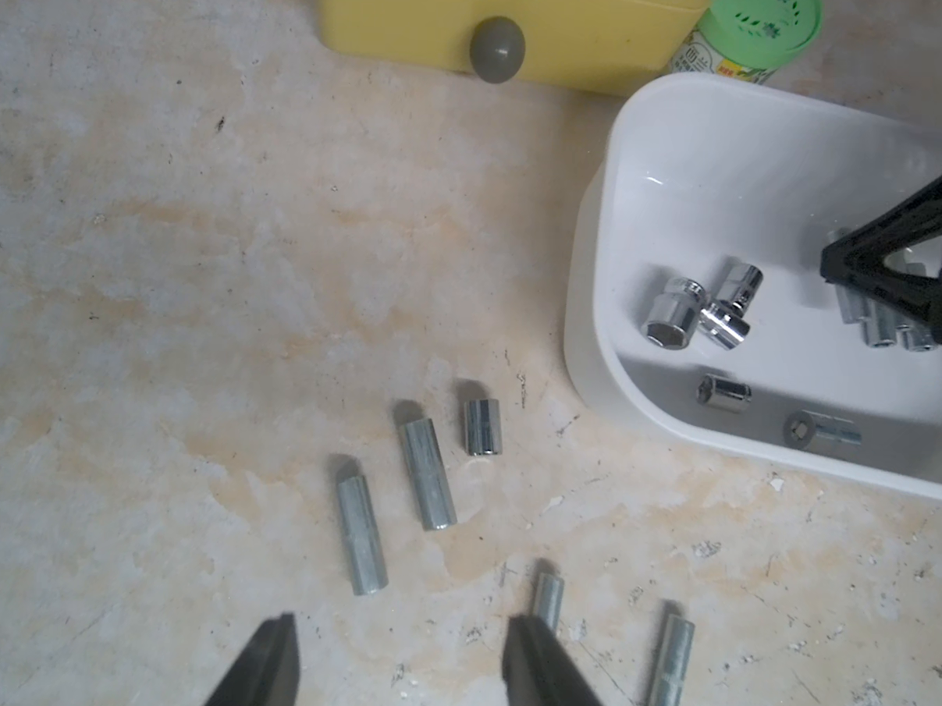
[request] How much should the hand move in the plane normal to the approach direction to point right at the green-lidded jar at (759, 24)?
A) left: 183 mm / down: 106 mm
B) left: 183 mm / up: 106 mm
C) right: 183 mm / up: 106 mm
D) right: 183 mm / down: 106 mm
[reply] C)
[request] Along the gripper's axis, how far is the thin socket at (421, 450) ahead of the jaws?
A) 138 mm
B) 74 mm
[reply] A)
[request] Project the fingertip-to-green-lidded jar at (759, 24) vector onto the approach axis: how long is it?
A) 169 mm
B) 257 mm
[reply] B)
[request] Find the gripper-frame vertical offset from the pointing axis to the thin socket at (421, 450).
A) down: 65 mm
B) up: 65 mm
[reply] A)
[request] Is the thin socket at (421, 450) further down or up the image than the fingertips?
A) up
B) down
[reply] A)
